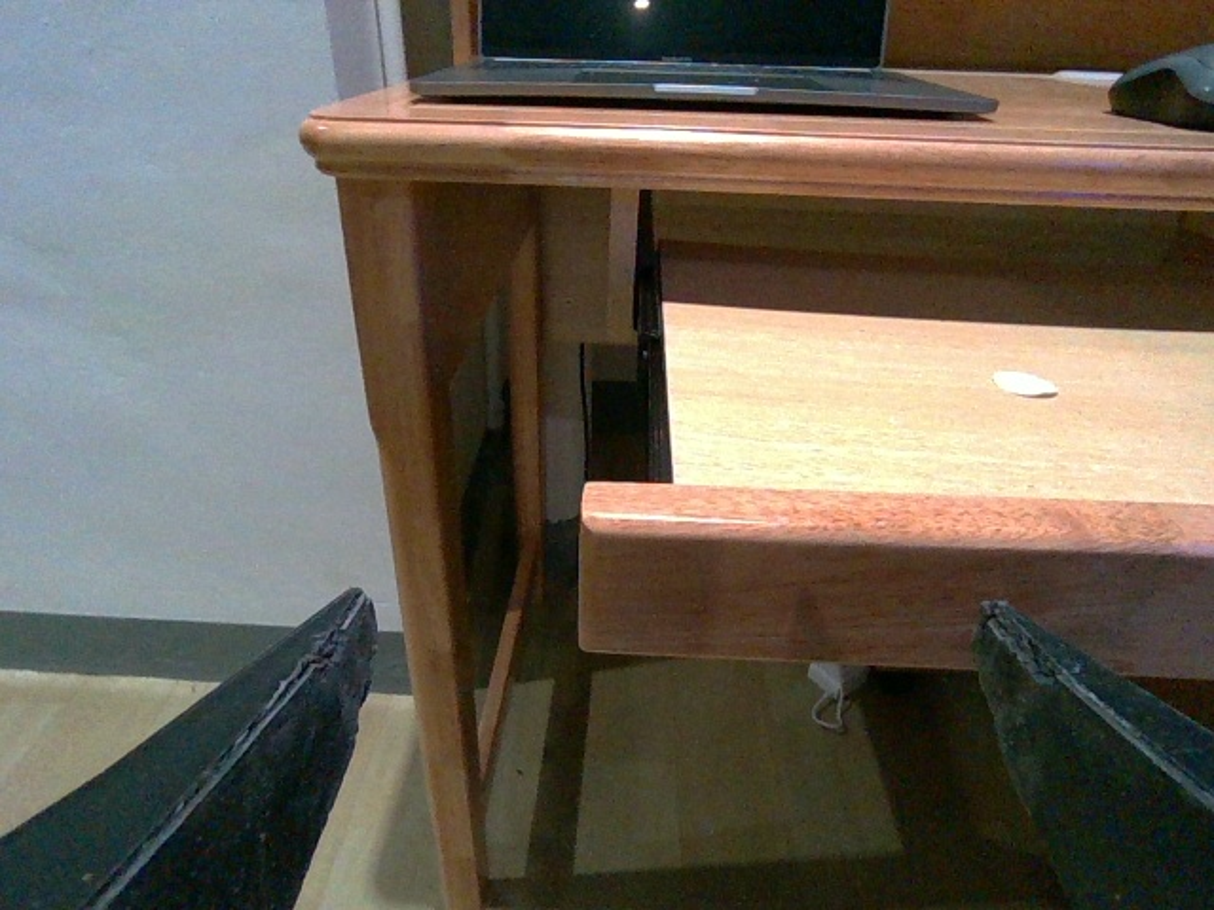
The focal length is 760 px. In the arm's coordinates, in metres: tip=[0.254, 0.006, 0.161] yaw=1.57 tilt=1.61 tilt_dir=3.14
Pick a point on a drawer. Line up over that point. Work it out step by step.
Drawer: pixel (786, 370)
Spot straight below the gripper: (647, 884)
Offset right in the picture: about 0.067 m
Offset up in the picture: about 0.209 m
Picture right, in the arm's axes = (cos(yaw), sin(yaw)) = (cos(1.57), sin(1.57)) = (0.001, 1.000)
Picture up, in the arm's axes = (-sin(yaw), cos(yaw)) = (-1.000, 0.001)
Move = offset right * picture right + offset up * picture up = 0.067 * (0.001, 1.000) + 0.209 * (-1.000, 0.001) = (-0.209, 0.067) m
Target = tip + move = (0.254, 0.006) + (-0.209, 0.067) = (0.045, 0.073) m
Length of the move = sqrt((-0.209)^2 + 0.067^2) = 0.219 m
Lined up to begin with (within 0.02 m)? 0.219 >= 0.02, so no
